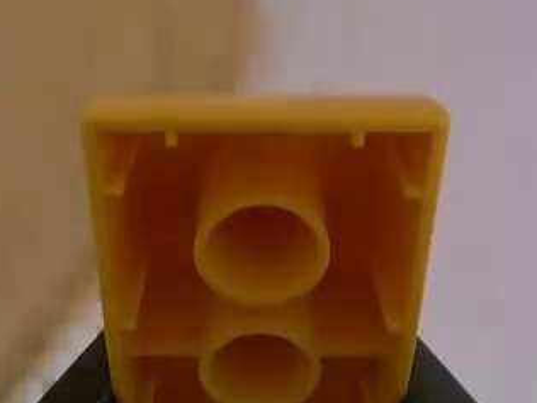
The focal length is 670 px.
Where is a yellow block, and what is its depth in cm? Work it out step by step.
Location: (262, 303)
Opposite edges: (104, 306), (420, 306)
Size in pixels = 420 - 104 = 316 px
True size ≈ 3.0 cm
Distance = focal length × true size / size in pixels = 670 × 3.0 / 316 = 6.4 cm
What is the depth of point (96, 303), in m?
0.167
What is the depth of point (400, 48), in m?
0.176
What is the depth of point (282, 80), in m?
0.171
